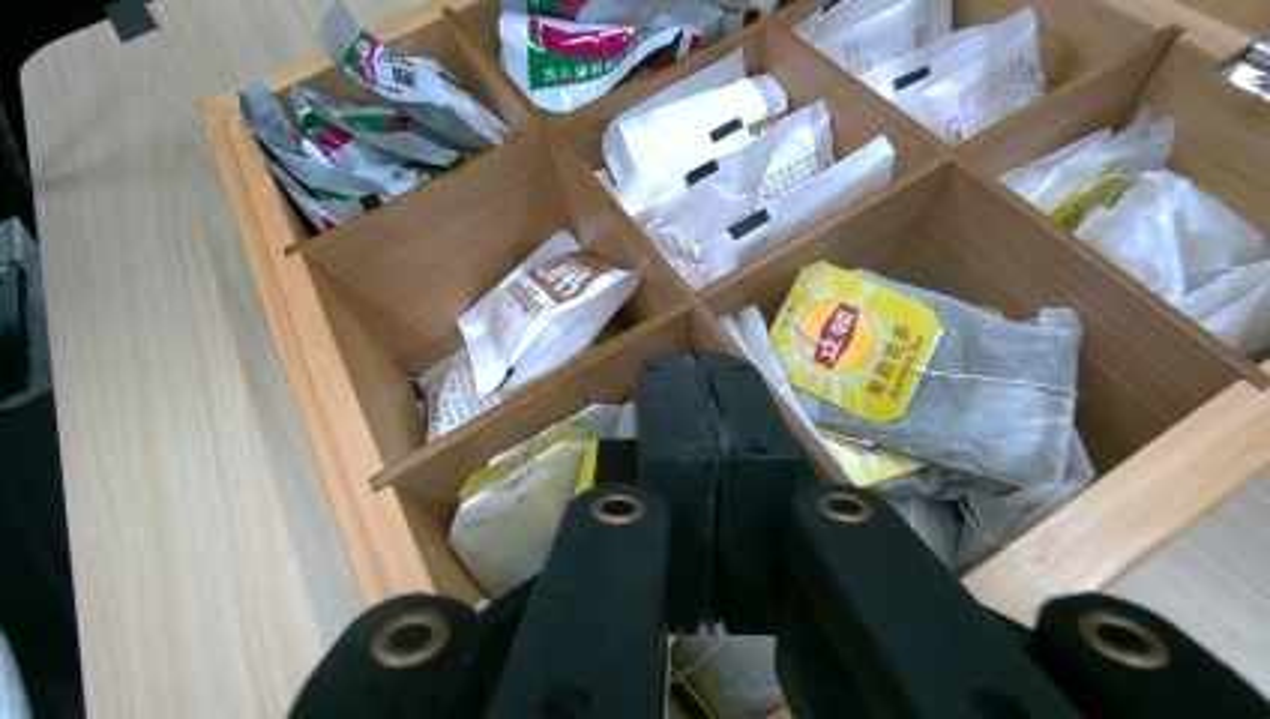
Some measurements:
### Depth to the tea bag seen at (x=534, y=322), please.
[1] 15.5 cm [2] 9.6 cm [3] 40.5 cm [4] 25.0 cm
[1] 15.5 cm

### How far should the jaws open to grab the yellow tag seen at (x=852, y=331)?
[1] 3.1 cm [2] 1.5 cm
[1] 3.1 cm

